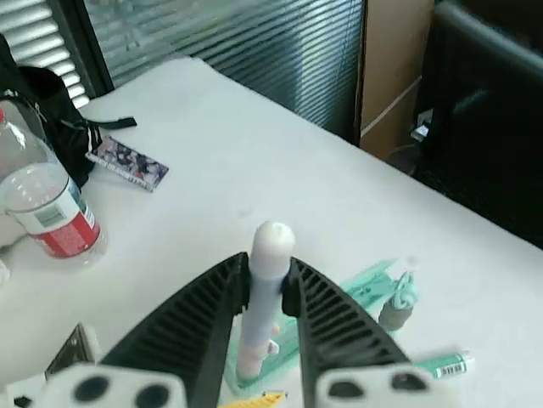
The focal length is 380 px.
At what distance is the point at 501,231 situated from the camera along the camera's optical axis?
48.7 centimetres

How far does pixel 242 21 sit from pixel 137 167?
1.659ft

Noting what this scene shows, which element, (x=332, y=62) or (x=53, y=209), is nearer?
(x=53, y=209)

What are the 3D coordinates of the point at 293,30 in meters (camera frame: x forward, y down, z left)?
(1.005, -0.455, -0.037)

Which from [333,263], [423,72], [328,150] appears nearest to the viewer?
[333,263]

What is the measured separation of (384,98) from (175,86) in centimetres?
81.1

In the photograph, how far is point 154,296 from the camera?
1.414 ft

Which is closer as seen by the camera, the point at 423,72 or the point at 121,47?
the point at 121,47

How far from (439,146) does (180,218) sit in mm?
468

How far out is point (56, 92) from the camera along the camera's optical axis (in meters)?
0.479

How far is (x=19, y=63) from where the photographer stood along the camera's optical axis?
0.576 metres

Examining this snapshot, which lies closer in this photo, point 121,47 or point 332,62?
point 121,47

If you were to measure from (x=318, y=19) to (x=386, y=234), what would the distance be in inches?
30.77

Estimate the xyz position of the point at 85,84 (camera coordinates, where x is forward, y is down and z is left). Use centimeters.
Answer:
(66.4, -20.7, 33.6)

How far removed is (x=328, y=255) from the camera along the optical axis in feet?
1.528

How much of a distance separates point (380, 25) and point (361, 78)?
0.149m

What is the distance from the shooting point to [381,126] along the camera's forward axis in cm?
136.1

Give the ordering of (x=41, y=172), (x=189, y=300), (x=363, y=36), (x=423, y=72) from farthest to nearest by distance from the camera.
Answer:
1. (x=423, y=72)
2. (x=363, y=36)
3. (x=41, y=172)
4. (x=189, y=300)

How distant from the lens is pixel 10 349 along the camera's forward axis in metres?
0.391

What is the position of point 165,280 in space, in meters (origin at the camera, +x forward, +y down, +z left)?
(0.444, 0.088, 0.132)

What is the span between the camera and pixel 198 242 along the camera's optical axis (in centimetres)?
47.8

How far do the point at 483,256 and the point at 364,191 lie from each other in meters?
0.166

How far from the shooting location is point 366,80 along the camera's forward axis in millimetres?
1143
